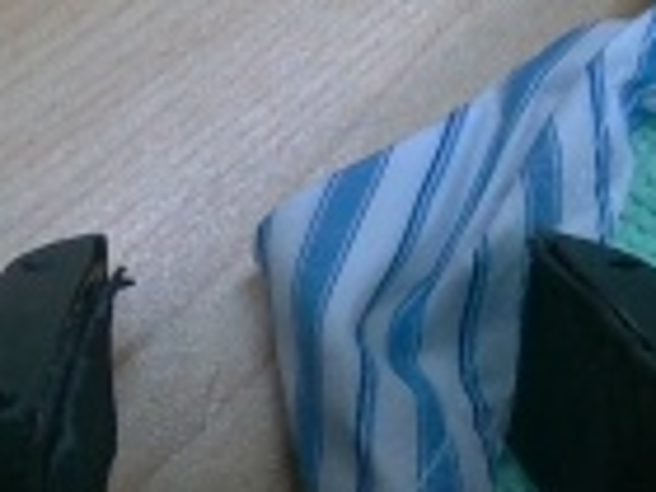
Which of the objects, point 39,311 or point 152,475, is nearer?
point 39,311

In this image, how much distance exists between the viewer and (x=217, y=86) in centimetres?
12.5

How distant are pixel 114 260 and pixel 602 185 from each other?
0.054 meters

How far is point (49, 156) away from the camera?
0.390 feet

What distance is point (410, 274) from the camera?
93 millimetres

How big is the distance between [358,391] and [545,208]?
2.4cm

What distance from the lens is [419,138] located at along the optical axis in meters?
0.095

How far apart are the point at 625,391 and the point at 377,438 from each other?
0.074 feet

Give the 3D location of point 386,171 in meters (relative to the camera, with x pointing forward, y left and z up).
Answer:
(0.094, -0.005, 0.007)

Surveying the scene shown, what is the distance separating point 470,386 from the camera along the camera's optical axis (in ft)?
0.308

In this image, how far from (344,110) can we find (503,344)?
0.044m

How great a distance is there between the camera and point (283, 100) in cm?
12.6

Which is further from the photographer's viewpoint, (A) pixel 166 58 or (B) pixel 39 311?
(A) pixel 166 58

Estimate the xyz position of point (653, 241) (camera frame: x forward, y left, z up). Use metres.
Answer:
(0.109, -0.033, 0.000)

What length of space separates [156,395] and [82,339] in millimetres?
34

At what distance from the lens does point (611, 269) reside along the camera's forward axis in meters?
0.087

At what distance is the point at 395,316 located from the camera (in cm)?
9.3

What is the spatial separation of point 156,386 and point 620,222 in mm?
53

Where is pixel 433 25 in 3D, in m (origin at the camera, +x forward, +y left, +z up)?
(0.133, -0.013, 0.028)

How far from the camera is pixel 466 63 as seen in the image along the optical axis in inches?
5.20
